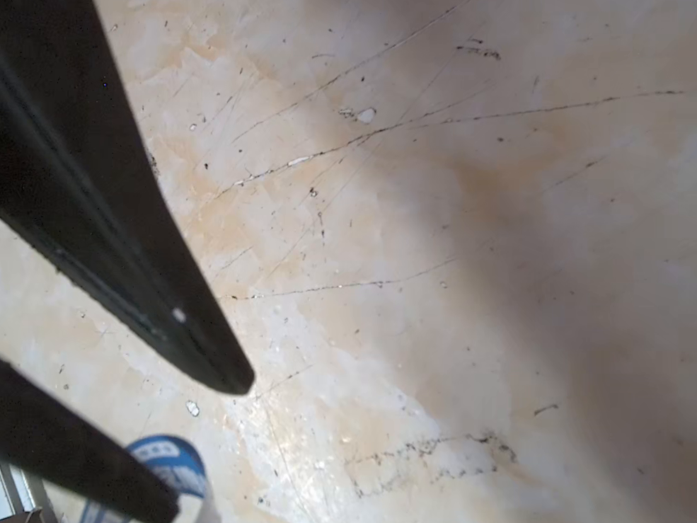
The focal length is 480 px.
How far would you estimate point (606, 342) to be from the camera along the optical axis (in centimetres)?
17.6

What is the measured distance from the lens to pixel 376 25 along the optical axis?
21.7 cm

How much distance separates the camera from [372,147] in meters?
0.21

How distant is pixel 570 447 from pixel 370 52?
0.16 metres

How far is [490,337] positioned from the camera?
18.4cm

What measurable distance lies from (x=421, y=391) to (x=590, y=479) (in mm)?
54

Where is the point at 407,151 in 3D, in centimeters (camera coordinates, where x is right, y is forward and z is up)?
(2.0, 20.4, 4.0)

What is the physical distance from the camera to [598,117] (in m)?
0.19

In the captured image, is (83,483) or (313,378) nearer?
(83,483)

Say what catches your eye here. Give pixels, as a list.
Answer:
- label (166,456)

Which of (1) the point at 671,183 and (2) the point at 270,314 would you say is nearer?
(1) the point at 671,183

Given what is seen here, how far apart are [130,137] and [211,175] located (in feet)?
0.57

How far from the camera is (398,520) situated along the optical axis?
7.12 inches

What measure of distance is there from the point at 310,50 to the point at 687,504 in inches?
7.95

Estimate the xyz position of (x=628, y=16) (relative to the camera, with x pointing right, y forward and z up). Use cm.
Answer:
(8.8, 19.1, 7.5)

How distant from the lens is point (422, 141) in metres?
0.20

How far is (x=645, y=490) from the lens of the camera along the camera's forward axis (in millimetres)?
166

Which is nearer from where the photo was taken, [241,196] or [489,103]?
[489,103]
